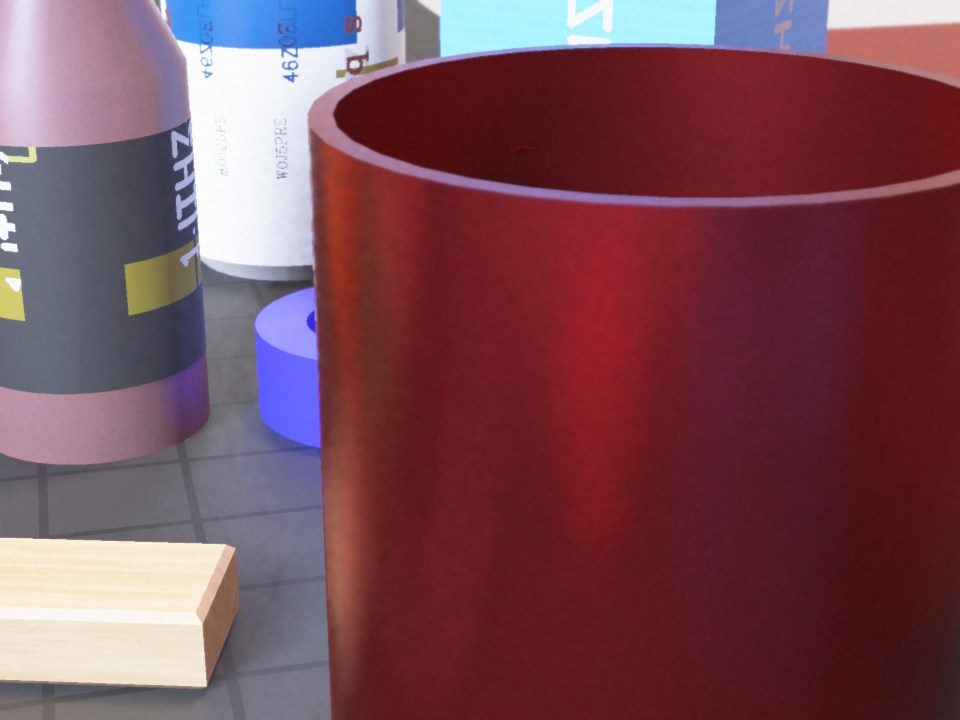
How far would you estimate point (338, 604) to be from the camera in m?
0.207

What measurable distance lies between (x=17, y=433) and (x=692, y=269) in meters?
0.199

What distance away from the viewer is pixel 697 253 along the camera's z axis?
0.161m

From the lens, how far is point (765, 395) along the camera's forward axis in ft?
0.547

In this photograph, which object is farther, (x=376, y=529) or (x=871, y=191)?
(x=376, y=529)

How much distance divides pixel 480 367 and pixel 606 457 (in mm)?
16

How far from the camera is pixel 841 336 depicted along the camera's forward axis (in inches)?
6.55

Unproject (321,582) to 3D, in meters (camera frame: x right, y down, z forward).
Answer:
(-0.027, 0.038, 0.280)

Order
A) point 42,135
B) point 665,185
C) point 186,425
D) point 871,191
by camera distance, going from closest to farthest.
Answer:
1. point 871,191
2. point 665,185
3. point 42,135
4. point 186,425

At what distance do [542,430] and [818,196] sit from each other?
37 mm

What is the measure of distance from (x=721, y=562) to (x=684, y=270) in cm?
3.3

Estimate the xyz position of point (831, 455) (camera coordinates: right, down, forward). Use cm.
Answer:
(3.6, 1.0, 17.1)

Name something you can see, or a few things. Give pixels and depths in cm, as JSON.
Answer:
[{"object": "mug", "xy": [639, 385], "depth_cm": 16.6}]

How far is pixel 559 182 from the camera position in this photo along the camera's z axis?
0.243 meters

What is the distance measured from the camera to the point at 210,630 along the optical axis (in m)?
0.249

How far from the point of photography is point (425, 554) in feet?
0.607

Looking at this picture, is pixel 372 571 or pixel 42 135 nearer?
pixel 372 571

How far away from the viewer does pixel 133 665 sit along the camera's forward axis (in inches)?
9.71
